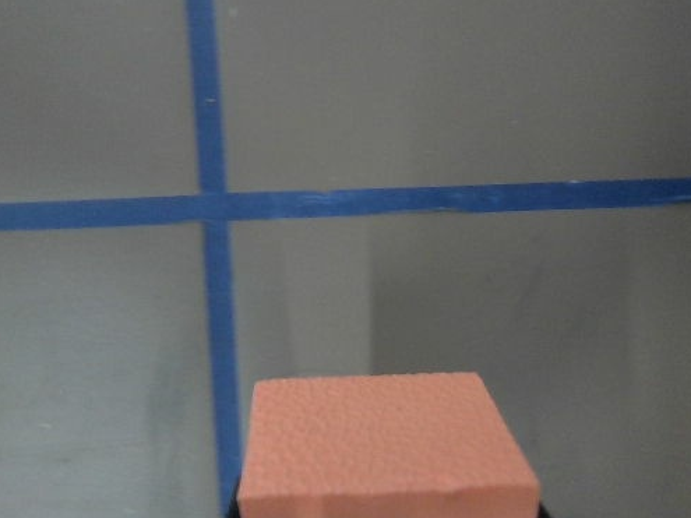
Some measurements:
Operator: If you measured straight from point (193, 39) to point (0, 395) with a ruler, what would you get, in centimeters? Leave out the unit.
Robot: 16.0
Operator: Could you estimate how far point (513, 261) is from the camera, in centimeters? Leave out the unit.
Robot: 24.9
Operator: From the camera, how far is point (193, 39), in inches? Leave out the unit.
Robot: 9.6
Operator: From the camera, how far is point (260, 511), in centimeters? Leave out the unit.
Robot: 12.6
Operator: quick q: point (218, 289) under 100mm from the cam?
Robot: no
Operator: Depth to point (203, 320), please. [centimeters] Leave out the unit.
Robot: 25.2
